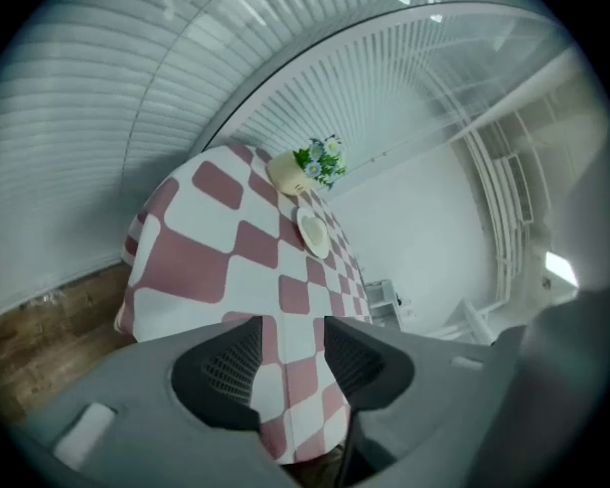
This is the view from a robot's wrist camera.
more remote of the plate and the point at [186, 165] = the plate
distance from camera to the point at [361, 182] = 83.2 inches
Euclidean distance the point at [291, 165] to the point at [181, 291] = 12.9 inches
